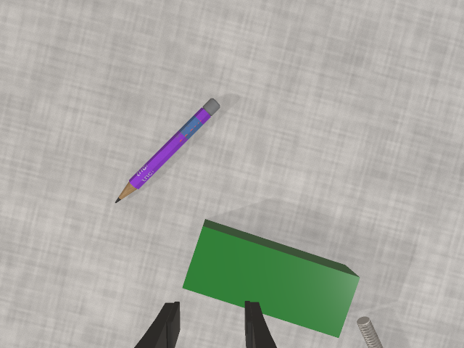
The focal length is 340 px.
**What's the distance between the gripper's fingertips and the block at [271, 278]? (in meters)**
About 0.081 m.

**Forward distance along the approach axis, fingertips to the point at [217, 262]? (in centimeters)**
About 7.2 cm.

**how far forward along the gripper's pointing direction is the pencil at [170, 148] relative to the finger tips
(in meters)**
About 0.091 m.

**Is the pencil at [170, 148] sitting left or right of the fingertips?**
Left.

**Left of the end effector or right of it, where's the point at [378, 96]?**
Right.

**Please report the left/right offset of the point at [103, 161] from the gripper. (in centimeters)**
Left 8.4 cm.

